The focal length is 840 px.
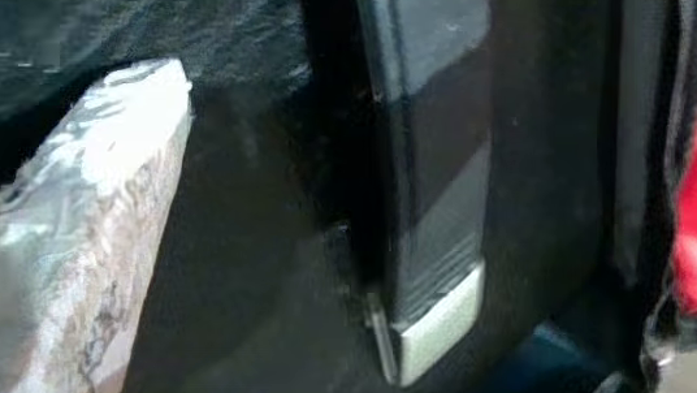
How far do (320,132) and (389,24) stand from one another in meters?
0.027

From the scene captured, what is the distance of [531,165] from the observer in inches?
8.35

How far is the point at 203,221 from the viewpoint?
0.152 metres

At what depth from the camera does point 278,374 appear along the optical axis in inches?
7.59

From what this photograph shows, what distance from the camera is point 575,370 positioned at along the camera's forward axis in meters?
0.280

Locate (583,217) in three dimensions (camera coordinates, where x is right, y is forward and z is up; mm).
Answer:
(73, 255, -7)

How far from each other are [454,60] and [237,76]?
0.148 ft

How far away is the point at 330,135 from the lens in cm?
16.1

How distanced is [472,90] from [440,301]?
0.061 metres

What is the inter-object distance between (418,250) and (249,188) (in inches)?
1.86

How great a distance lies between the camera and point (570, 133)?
219mm

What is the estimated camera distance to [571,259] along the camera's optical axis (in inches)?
10.50

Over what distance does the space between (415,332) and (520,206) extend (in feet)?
0.144

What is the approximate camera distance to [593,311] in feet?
0.941

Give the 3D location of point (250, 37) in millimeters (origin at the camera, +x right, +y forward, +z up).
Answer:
(-16, 137, 26)

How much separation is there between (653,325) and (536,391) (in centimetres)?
4.4

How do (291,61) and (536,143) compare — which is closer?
(291,61)

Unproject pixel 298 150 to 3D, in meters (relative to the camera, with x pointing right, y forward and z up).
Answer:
(-0.009, 0.158, 0.009)

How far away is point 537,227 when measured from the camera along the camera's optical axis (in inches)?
9.24
